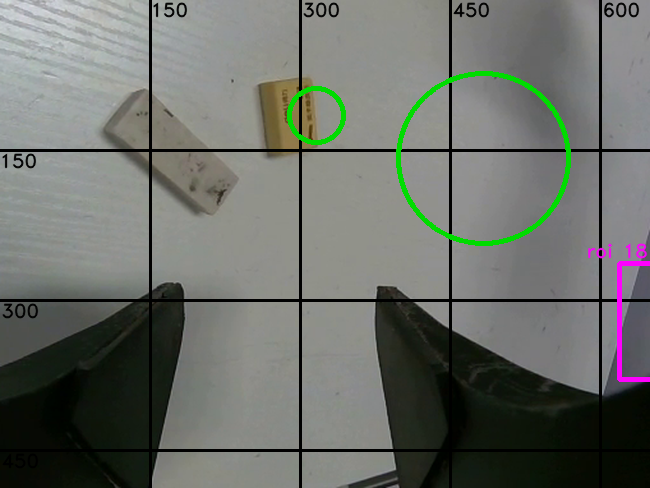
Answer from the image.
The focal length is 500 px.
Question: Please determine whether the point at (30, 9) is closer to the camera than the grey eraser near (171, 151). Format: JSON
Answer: {"value": true}

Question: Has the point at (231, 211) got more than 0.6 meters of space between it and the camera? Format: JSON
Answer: {"value": false}

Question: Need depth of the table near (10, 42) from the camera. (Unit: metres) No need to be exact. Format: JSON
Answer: {"value_m": 0.16}

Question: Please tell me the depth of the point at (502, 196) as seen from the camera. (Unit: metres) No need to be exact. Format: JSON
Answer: {"value_m": 0.38}

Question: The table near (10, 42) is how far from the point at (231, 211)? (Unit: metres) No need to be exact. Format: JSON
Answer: {"value_m": 0.11}

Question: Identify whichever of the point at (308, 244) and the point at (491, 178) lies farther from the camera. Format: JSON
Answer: {"value": "point at (491, 178)"}

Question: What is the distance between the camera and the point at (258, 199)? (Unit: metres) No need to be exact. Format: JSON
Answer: {"value_m": 0.24}

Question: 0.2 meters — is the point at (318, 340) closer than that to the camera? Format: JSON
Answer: {"value": false}

